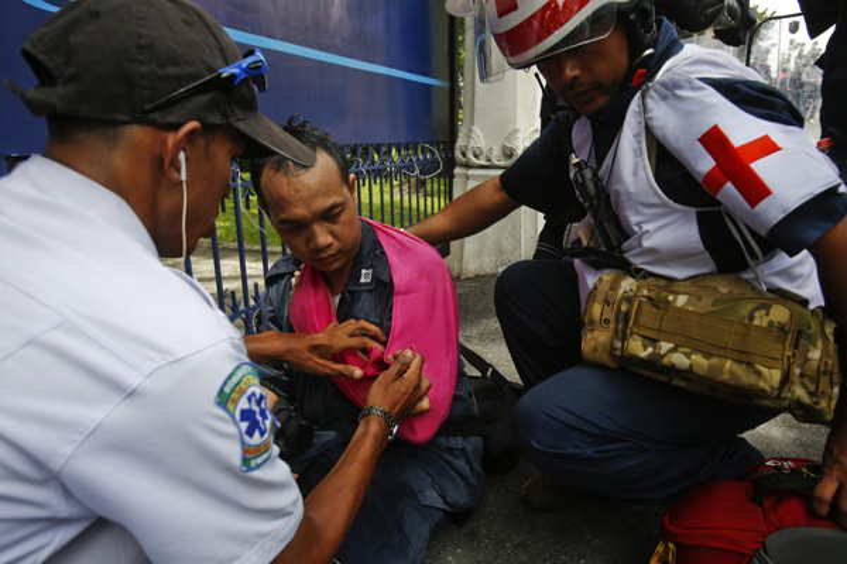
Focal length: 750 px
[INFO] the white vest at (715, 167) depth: 101 cm
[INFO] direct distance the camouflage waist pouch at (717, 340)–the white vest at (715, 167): 23 cm
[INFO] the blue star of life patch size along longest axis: 10 cm
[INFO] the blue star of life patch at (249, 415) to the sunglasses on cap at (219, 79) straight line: 35 cm
